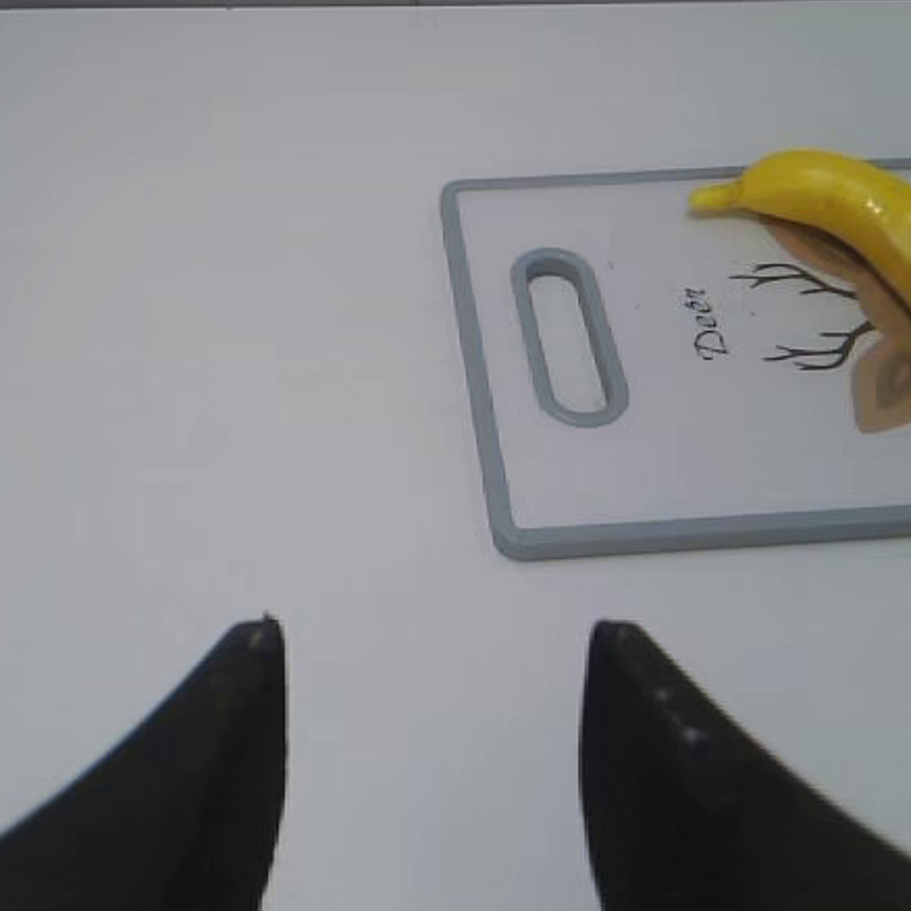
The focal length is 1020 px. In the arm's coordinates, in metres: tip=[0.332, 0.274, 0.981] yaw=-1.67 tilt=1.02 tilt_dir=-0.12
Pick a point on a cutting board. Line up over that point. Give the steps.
Cutting board: at (753, 398)
Where the gripper would land: below the picture
Offset right in the picture: about 0.151 m
Offset up in the picture: about 0.234 m
Picture right, in the arm's axes = (cos(yaw), sin(yaw)) = (cos(-1.67), sin(-1.67)) = (-0.099, -0.995)
Picture up, in the arm's axes = (-sin(yaw), cos(yaw)) = (0.995, -0.099)
Move = offset right * picture right + offset up * picture up = 0.151 * (-0.099, -0.995) + 0.234 * (0.995, -0.099) = (0.218, -0.173) m
Goal = tip + move = (0.332, 0.274) + (0.218, -0.173) = (0.550, 0.101) m
Length of the move = sqrt(0.218^2 + (-0.173)^2) = 0.278 m
Lined up before the move (within 0.02 m)? 0.278 >= 0.02, so no
